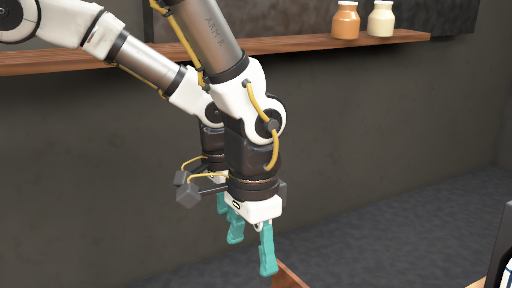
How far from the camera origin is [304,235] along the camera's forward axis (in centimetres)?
241.3

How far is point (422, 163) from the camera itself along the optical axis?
9.554ft

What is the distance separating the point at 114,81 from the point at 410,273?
5.113ft

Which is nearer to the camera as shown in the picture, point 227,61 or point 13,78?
point 227,61

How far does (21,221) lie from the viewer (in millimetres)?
1664

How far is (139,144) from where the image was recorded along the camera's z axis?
1.817 metres

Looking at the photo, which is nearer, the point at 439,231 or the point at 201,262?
the point at 201,262

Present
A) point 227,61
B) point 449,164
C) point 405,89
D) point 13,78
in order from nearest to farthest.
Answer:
point 227,61 < point 13,78 < point 405,89 < point 449,164

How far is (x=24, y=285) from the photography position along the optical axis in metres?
1.748

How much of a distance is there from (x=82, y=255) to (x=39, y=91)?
68.6cm

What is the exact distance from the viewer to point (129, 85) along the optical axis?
1717 millimetres

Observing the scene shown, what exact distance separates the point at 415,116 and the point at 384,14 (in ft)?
3.285

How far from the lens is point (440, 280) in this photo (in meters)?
2.097

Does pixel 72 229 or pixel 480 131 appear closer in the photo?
pixel 72 229

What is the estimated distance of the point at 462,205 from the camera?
9.113 feet

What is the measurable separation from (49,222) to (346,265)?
1318mm

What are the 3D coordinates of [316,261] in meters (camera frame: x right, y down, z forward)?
(0.290, 0.563, 2.203)

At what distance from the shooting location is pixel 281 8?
1.815 meters

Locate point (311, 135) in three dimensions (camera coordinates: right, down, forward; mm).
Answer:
(279, -43, 2308)

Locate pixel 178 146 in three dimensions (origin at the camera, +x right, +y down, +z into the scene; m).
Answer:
(-0.323, 0.010, 1.915)

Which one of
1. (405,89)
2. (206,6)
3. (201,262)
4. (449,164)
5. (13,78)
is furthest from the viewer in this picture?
(449,164)

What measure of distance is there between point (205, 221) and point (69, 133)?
2.466 ft

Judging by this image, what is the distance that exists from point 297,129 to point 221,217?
0.560 meters
